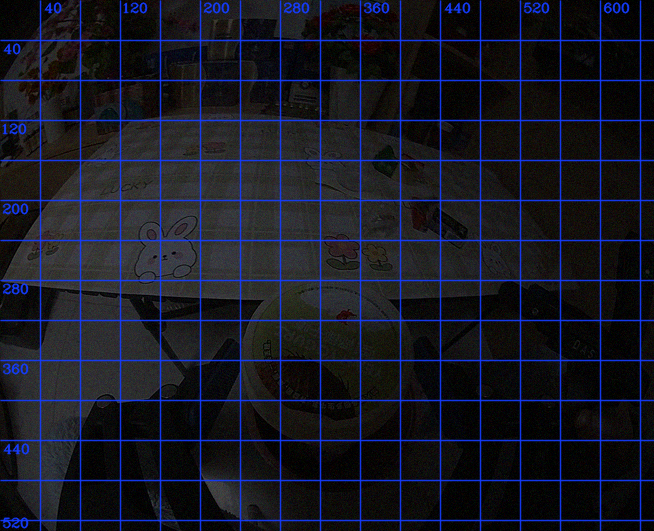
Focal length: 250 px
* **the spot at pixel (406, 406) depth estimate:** 35 cm
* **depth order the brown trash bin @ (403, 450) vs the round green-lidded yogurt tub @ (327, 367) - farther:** the brown trash bin
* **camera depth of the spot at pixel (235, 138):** 42 cm
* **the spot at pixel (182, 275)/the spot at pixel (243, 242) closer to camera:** the spot at pixel (182, 275)
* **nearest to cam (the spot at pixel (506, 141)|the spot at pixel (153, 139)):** the spot at pixel (153, 139)
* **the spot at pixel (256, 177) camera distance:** 34 cm
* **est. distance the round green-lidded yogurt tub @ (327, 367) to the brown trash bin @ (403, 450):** 30 cm
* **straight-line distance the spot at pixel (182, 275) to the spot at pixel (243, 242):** 7 cm
